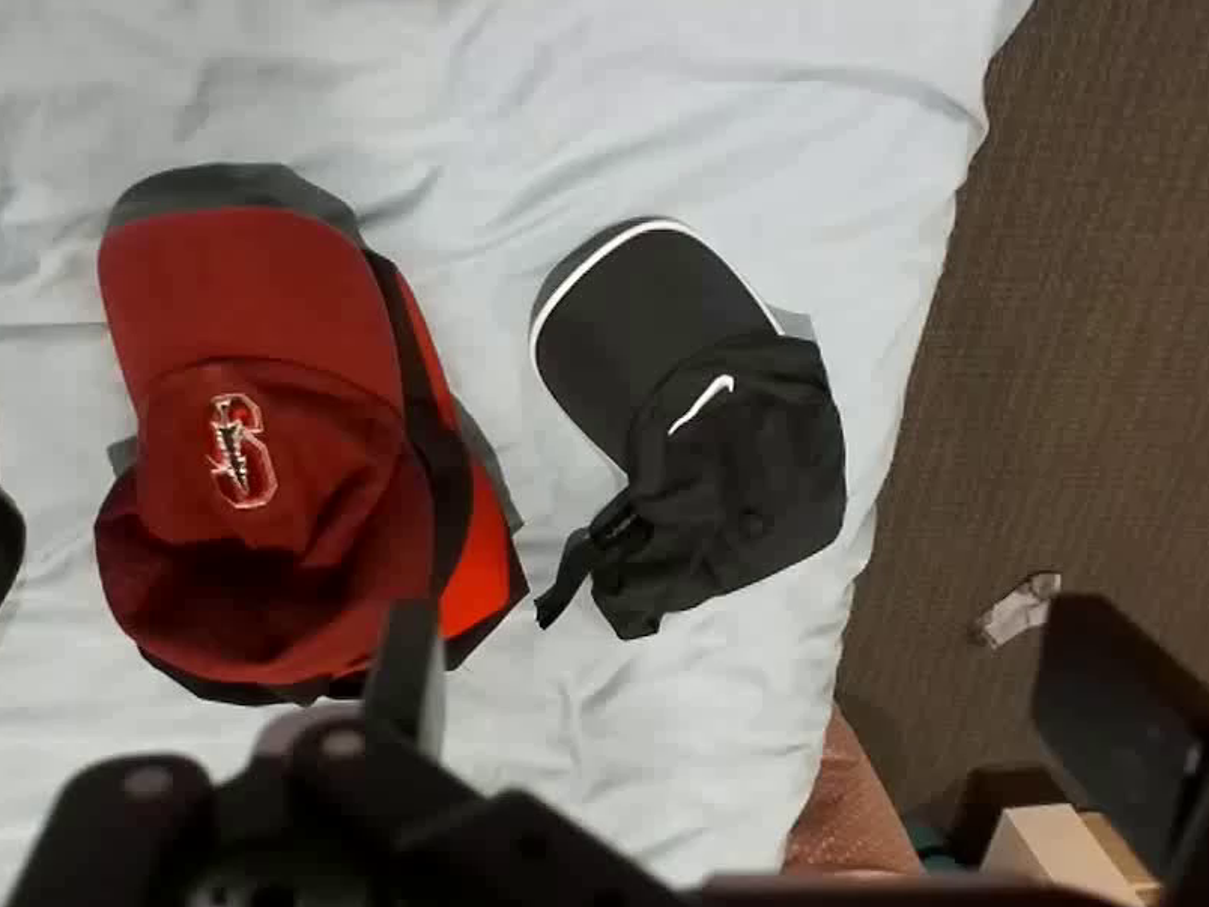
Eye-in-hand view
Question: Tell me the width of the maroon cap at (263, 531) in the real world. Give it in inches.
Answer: 5.4 in.

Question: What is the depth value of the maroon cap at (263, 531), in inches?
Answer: 21.4 in.

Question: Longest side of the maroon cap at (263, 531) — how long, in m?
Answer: 0.229 m.

